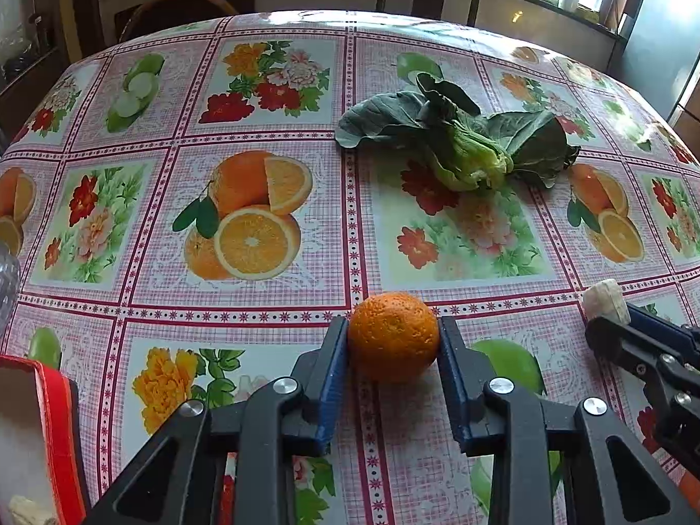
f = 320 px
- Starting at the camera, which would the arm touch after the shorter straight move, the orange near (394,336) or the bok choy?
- the orange
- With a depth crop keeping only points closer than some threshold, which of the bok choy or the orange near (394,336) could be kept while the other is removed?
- the orange
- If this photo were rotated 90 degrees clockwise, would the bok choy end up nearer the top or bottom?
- bottom
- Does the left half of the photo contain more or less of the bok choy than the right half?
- less
